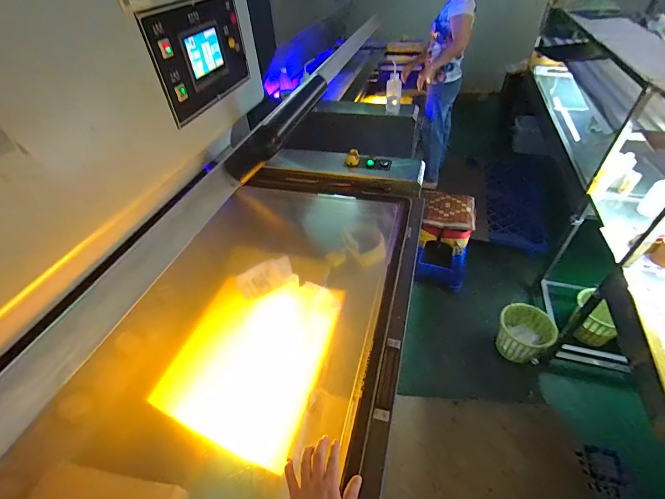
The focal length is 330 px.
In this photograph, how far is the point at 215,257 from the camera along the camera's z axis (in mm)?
1213

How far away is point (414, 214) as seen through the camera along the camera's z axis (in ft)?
3.682

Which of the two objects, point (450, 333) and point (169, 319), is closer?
point (169, 319)

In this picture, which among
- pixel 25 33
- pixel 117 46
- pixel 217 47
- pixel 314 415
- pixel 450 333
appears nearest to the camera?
pixel 25 33

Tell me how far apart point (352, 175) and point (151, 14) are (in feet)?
2.434

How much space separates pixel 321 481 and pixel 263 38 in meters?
1.676

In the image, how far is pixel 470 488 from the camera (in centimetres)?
123.2

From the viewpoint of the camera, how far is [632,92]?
56.86 inches

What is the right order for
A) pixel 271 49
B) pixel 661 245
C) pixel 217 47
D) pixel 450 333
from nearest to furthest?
pixel 217 47, pixel 661 245, pixel 271 49, pixel 450 333

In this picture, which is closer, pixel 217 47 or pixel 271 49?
pixel 217 47

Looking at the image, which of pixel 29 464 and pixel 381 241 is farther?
pixel 381 241

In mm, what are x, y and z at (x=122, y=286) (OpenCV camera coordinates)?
(-148, 26, 232)

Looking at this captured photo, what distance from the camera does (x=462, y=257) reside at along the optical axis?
1890 millimetres

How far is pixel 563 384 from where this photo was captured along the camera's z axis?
158.8cm

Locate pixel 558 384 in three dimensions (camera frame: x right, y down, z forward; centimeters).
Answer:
(109.3, 65.1, 159.0)

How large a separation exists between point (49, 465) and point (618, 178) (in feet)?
7.396

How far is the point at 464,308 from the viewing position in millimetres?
1981

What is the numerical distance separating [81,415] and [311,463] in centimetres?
65.4

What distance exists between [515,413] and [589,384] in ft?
1.377

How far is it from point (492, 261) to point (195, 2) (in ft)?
6.247

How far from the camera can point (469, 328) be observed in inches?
76.76

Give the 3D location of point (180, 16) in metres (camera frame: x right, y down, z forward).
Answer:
(-0.378, -0.581, 0.820)

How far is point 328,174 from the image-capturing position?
4.173 feet
